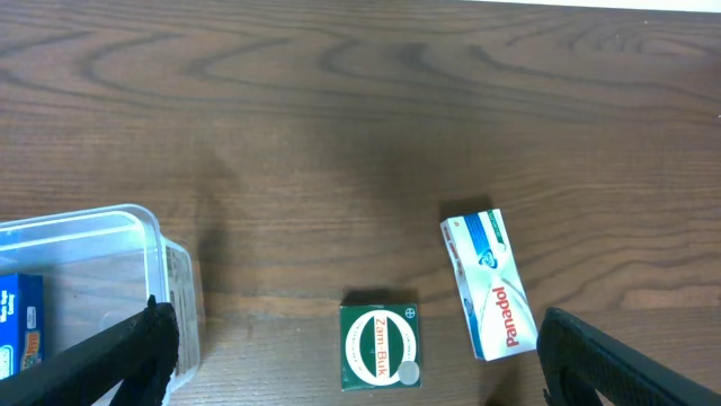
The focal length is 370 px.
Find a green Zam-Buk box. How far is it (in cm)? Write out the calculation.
Location: (379, 327)
Edges: (341, 348), (419, 346)
Size in pixels = √((419 - 341)² + (348 - 346)²) = 78 px
True size ≈ 6.2 cm
Distance = focal length × true size / size in pixels = 370 × 6.2 / 78 = 29.4 cm
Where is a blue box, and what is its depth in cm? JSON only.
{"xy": [20, 287], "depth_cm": 27.1}
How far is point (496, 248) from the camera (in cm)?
31.2
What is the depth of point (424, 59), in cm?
39.4
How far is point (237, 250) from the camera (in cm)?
32.2
